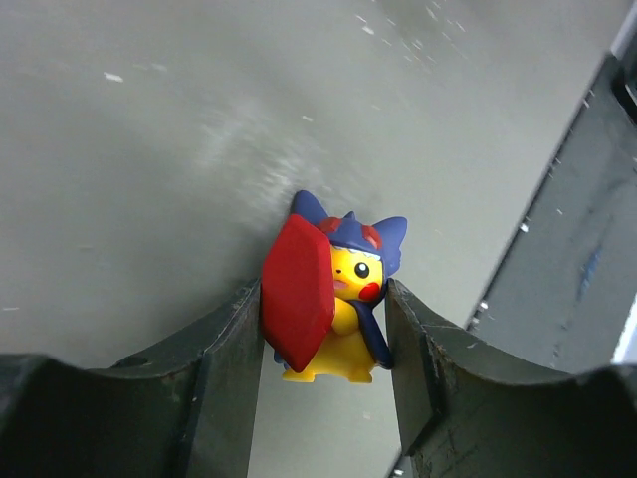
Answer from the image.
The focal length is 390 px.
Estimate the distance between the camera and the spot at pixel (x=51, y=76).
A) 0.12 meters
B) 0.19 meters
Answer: A
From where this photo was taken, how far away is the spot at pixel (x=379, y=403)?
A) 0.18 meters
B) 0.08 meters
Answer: A
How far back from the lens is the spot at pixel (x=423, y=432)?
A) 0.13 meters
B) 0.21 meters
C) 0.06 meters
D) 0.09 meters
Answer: D
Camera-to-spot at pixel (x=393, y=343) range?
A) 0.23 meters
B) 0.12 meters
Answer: B
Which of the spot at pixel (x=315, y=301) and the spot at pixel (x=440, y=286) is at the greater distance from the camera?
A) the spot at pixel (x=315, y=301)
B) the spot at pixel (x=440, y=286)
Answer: B
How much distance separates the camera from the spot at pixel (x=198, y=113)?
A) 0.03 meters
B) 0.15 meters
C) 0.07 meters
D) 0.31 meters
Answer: B
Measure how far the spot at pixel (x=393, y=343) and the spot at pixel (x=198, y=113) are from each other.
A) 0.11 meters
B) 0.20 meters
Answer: A
